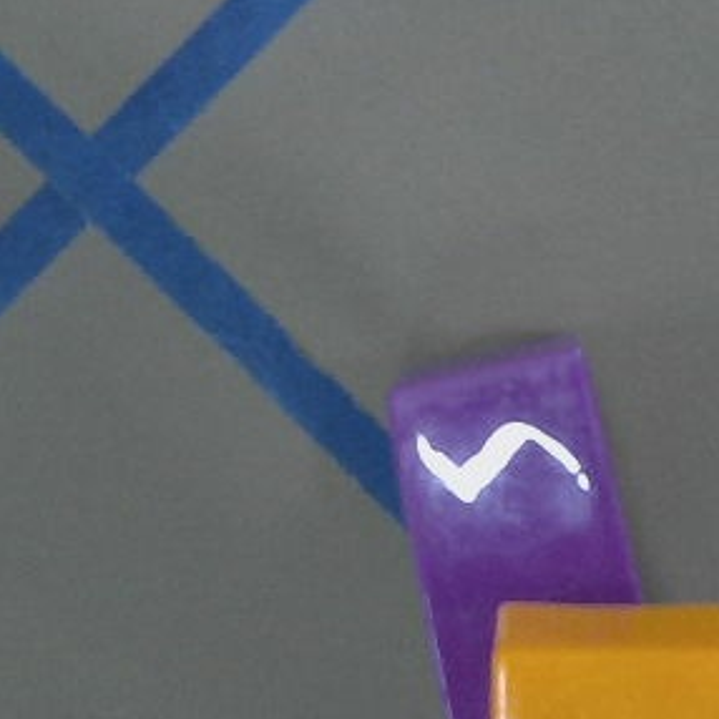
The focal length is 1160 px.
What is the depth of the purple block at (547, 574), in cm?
17.6
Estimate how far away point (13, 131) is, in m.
0.19
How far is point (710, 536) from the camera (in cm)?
19.6
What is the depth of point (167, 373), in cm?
19.5
